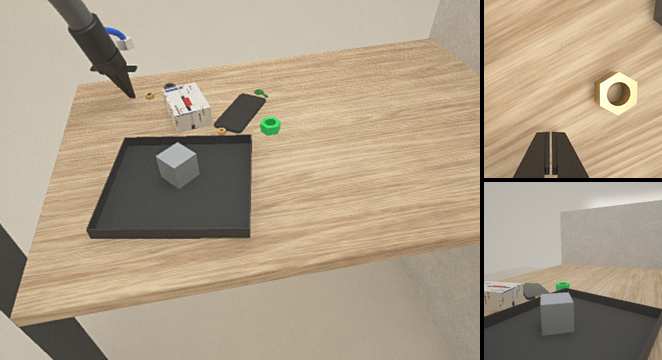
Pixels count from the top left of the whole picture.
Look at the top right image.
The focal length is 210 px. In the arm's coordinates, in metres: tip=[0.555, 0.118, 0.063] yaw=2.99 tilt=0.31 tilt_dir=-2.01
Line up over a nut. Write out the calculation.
Nut: at (625, 94)
Going straight down, the gripper lands at: (549, 129)
Gap right in the image ≈ 0.040 m
Gap up in the image ≈ 0.020 m
Image right, in the arm's axes = (cos(yaw), sin(yaw)) = (cos(2.99), sin(2.99)) = (-0.989, 0.151)
Image up, in the arm's axes = (-sin(yaw), cos(yaw)) = (-0.151, -0.989)
Move = gap right × image right + gap up × image up = 0.040 × (-0.989, 0.151) + 0.020 × (-0.151, -0.989) = (-0.043, -0.014) m
New position = tip + move = (0.555, 0.118) + (-0.043, -0.014) = (0.512, 0.104) m
Length of the move = √((-0.043)² + (-0.014)²) = 0.045 m
Lined up before the move (within 0.02 m)? 0.045 ≥ 0.02, so no
